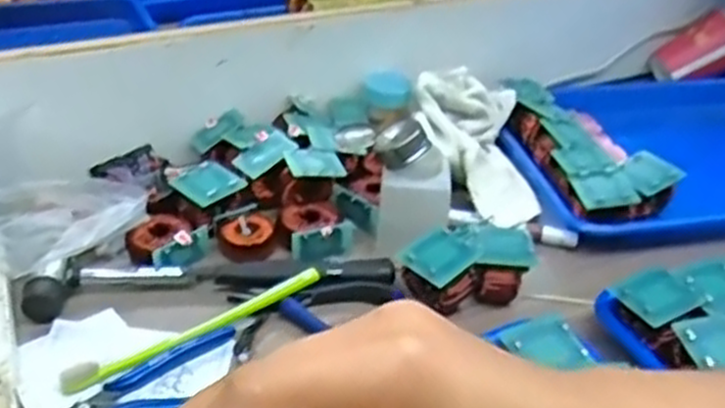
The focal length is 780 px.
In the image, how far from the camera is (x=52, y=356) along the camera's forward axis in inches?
20.55

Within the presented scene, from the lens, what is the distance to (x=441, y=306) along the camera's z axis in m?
0.592

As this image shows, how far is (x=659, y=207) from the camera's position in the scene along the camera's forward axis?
726 mm

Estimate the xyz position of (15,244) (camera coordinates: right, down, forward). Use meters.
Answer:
(-0.262, 0.031, 0.586)

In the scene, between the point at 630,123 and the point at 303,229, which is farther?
the point at 630,123

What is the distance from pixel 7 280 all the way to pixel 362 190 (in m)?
0.293

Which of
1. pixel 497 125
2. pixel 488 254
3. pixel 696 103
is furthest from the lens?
pixel 696 103

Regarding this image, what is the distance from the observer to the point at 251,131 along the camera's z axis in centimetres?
69.7

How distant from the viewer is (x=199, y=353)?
53.7 centimetres

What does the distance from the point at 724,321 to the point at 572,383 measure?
1.109 ft

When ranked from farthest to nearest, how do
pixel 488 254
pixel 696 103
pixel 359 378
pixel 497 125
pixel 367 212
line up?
pixel 696 103 > pixel 497 125 > pixel 367 212 > pixel 488 254 > pixel 359 378

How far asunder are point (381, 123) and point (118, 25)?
0.397 metres

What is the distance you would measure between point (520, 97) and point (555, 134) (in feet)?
0.254

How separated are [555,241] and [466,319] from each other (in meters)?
0.115

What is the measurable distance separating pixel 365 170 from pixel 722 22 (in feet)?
1.681

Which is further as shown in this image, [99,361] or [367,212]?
[367,212]

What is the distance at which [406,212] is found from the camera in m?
0.605

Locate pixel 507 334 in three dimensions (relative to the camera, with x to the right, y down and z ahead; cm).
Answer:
(9.1, 8.3, 49.9)

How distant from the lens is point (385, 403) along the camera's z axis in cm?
19.3

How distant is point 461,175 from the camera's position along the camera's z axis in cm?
70.1

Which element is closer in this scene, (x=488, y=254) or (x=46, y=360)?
(x=46, y=360)

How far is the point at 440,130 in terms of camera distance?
2.335 feet

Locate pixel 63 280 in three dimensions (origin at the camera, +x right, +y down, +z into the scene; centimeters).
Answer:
(-21.6, 5.6, 56.3)
